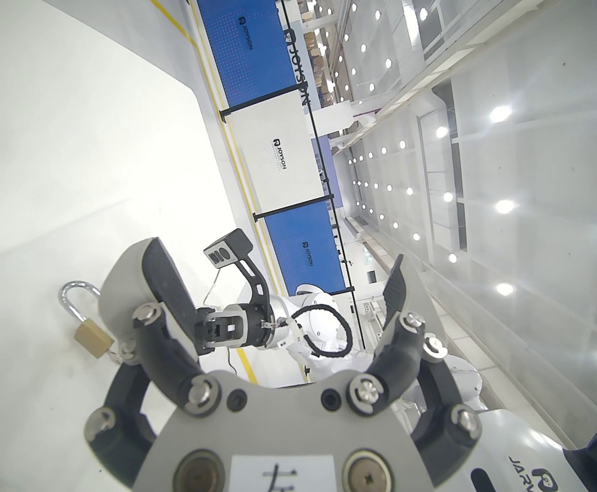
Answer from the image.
Please identify which of the spot at (388, 180) and the spot at (272, 191) is nearest the camera. the spot at (272, 191)
Quick one: depth of the spot at (514, 83)? [m] 3.03m
What's the range from the camera to the spot at (210, 66)? [m] 2.42m
camera to the spot at (518, 358) distance pls
[m] 3.96m
What's the depth to the spot at (451, 320)? [m] 5.49m
From where this photo was taken, how far away is the spot at (272, 82)? [m] 2.45m
How long would a straight line from the spot at (272, 191) to the spot at (272, 82) be? [m] 1.22m
